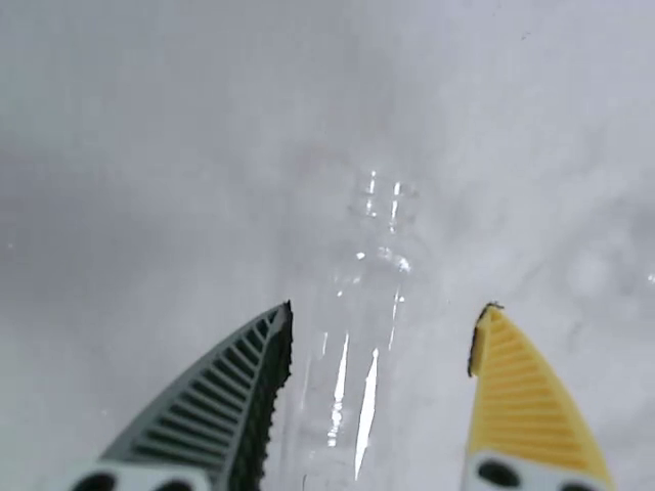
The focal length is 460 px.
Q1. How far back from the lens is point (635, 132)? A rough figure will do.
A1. Around 15cm.

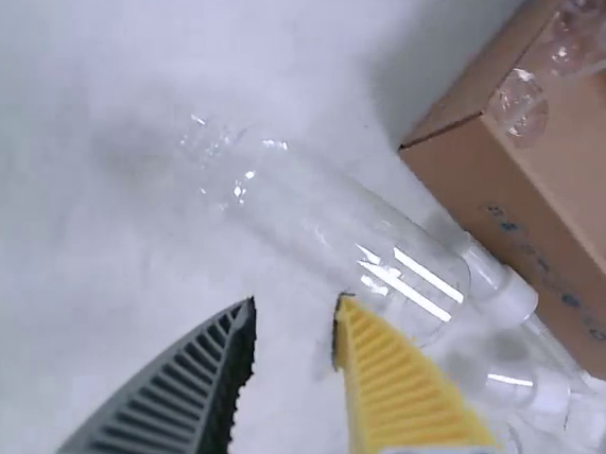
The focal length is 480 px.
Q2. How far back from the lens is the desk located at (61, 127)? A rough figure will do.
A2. Around 17cm.

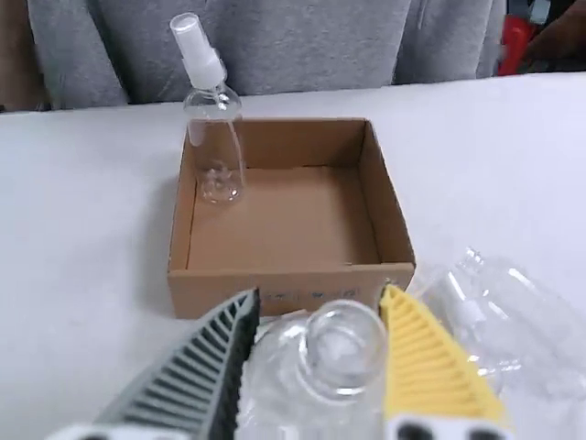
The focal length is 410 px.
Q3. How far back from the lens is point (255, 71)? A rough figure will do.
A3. Around 43cm.

